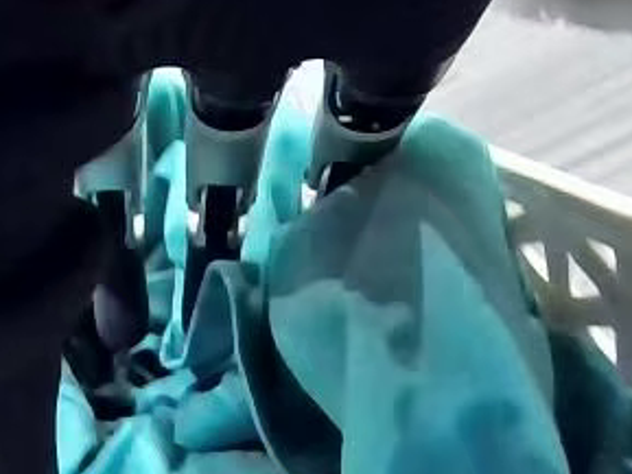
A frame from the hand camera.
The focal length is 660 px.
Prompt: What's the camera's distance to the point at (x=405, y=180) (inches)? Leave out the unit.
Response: 4.6

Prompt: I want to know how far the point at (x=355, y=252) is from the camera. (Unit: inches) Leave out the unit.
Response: 4.3

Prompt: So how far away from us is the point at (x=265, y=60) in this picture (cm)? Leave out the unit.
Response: 7.5

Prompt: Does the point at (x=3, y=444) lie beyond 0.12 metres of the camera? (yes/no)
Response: No.

